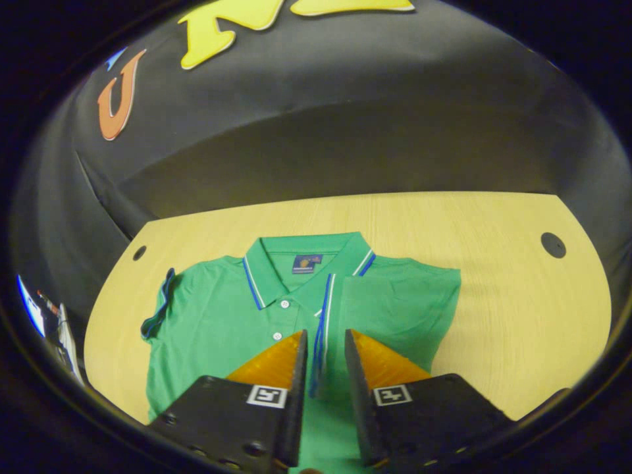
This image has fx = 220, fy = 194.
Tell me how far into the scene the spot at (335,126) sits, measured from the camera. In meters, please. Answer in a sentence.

The range from the camera to the spot at (335,126) is 0.24 meters.

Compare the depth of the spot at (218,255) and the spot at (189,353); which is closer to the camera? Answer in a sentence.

In the depth comparison of the spot at (218,255) and the spot at (189,353), the closer one is the spot at (189,353).

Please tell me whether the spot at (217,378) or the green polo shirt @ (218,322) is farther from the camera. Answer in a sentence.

Looking at the spot at (217,378) and the green polo shirt @ (218,322), the one further back is the green polo shirt @ (218,322).

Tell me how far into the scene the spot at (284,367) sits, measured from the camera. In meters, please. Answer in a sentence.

From the viewpoint of this photo, the spot at (284,367) is 0.09 meters away.

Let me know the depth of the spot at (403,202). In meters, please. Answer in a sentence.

From the viewpoint of this photo, the spot at (403,202) is 0.32 meters away.

